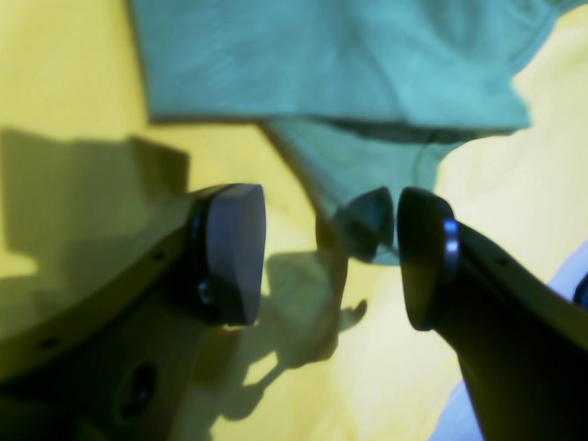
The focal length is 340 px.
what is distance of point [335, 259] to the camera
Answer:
5.8 inches
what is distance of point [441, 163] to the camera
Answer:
5.9 inches
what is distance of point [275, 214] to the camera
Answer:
4.7 inches
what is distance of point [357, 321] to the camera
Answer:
6.8 inches
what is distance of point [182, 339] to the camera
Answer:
3.2 inches
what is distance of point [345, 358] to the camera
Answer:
7.1 inches
